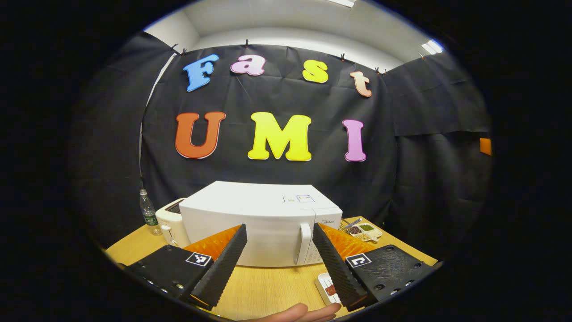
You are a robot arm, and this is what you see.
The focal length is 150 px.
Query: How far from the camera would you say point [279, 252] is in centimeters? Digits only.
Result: 29.9
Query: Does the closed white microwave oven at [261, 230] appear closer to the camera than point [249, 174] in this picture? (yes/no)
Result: Yes
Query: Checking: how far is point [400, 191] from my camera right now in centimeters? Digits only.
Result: 74.8
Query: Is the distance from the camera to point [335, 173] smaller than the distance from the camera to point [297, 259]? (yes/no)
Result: No
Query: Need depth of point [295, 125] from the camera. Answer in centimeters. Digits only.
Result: 75.8
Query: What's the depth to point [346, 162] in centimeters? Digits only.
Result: 77.6
